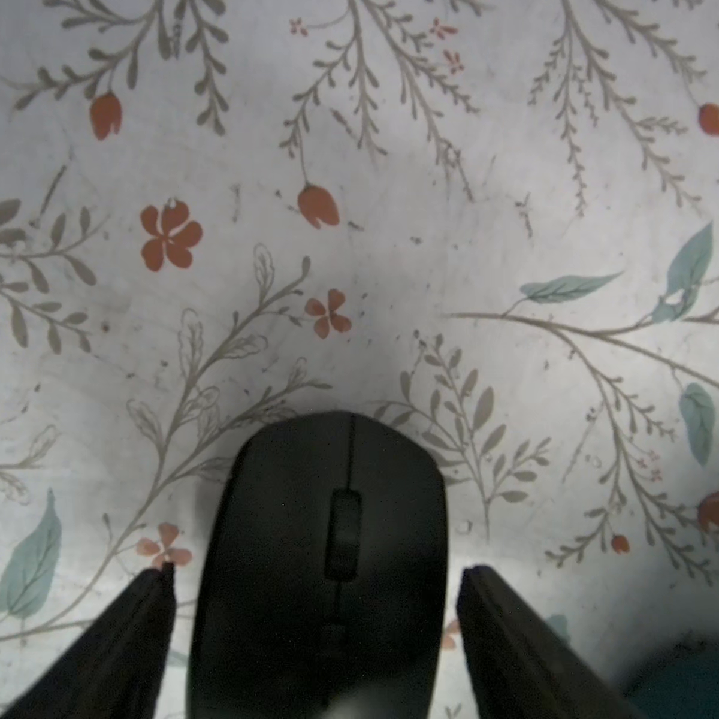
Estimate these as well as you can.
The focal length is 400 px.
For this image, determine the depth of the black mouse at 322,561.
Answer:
Somewhere near 3.4 inches.
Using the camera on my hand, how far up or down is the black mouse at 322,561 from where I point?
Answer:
Nudge it 0.5 inches up.
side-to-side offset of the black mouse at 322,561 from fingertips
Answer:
Probably 0.1 inches right.
